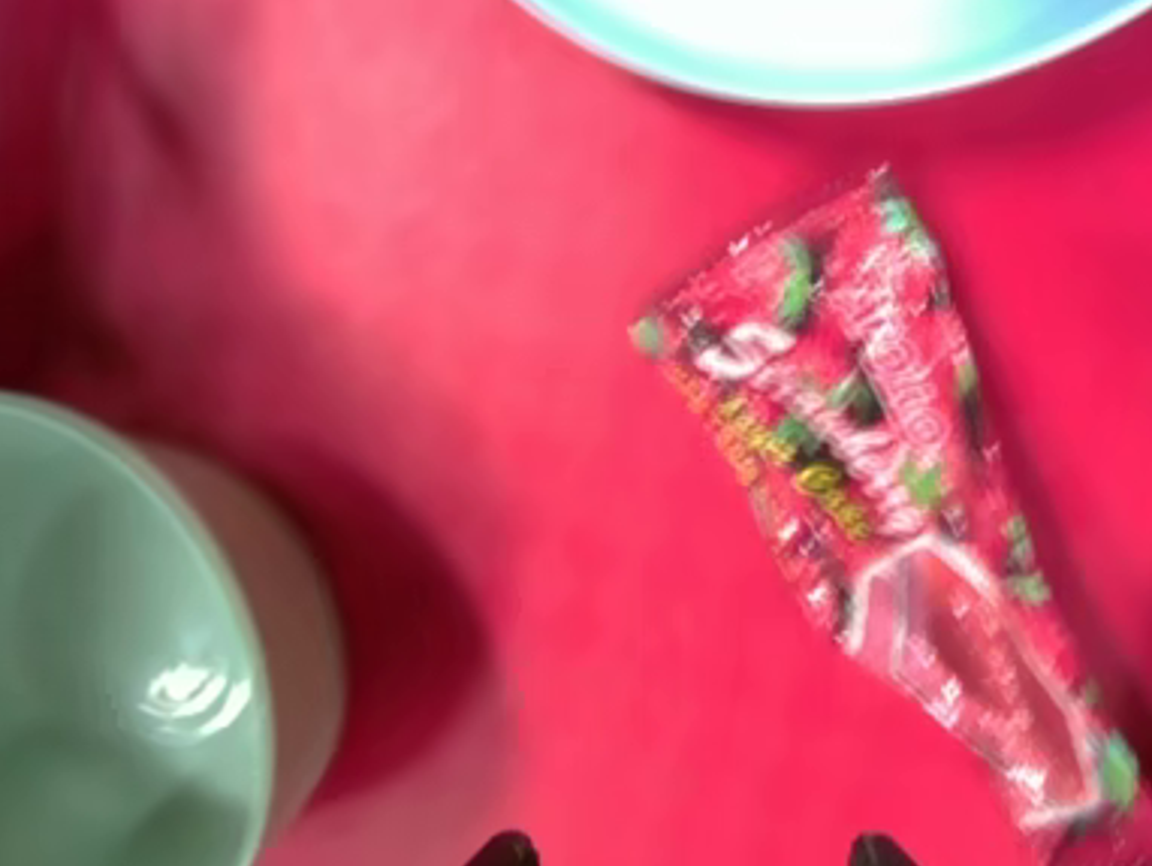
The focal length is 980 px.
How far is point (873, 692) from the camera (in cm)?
19.9
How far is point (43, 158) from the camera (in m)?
0.220
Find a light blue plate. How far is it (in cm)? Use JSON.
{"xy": [770, 40], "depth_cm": 18.2}
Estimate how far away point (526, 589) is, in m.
0.212
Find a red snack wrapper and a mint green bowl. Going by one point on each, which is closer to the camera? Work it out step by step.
Red snack wrapper: at (803, 339), depth: about 18.4 cm
Mint green bowl: at (13, 659), depth: about 23.1 cm
Compare the depths: 18.4 < 23.1
Closer: red snack wrapper
